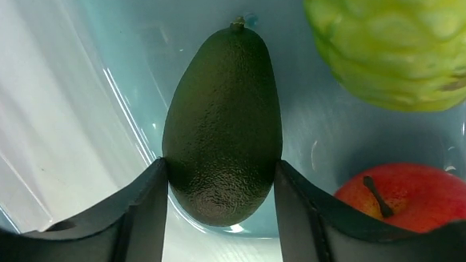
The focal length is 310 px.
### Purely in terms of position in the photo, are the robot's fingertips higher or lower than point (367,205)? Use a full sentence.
The robot's fingertips are higher in the photo.

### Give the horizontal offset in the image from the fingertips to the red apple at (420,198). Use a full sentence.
The arm's lateral step to align the jaws with the red apple at (420,198) is 8.4 centimetres right.

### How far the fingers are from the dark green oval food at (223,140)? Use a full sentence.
The distance from the fingertips to the dark green oval food at (223,140) is 2.6 centimetres.

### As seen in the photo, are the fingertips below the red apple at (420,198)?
No.

